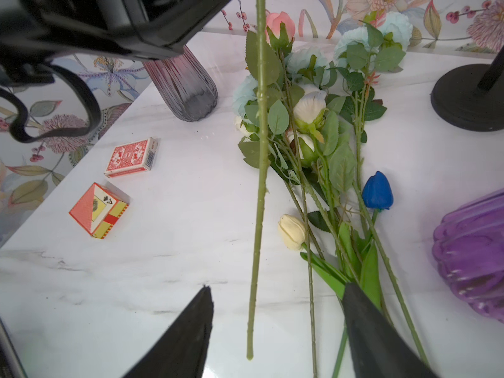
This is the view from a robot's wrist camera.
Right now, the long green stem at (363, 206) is 7.9 inches from the gripper tips.
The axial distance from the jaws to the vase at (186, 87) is 14.0 inches.
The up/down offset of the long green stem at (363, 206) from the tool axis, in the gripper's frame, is 2.2 inches down.
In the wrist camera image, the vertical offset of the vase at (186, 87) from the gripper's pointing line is 2.3 inches up.
